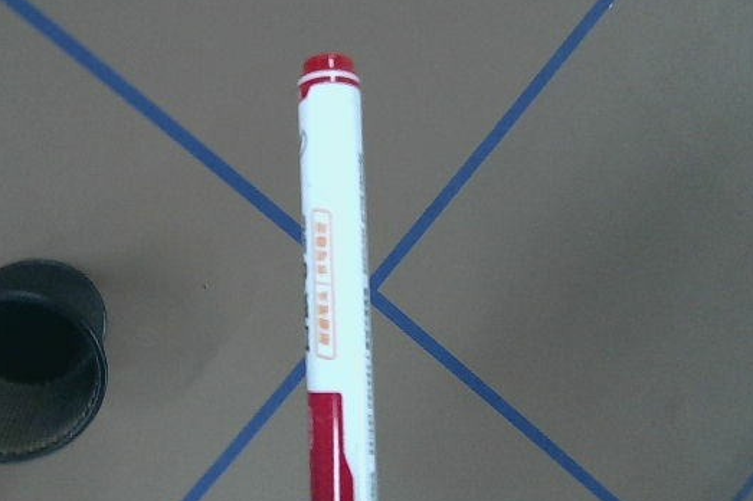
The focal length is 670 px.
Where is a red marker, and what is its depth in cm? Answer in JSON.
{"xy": [336, 305], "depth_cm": 14.0}
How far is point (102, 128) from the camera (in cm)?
40.9
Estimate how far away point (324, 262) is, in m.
0.142
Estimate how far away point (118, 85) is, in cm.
40.8
